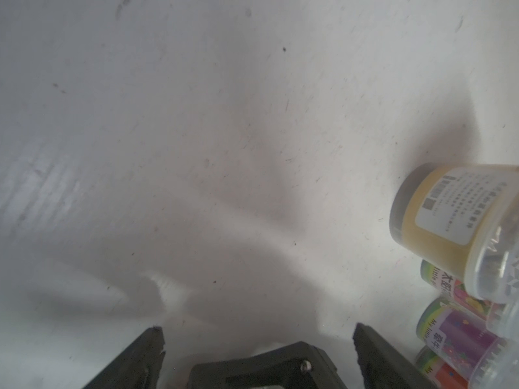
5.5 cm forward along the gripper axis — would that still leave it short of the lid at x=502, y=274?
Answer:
No
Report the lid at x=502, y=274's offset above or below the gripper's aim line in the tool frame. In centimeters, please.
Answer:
0.7 up
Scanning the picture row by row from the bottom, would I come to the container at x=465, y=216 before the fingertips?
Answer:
No
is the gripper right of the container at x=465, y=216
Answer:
No
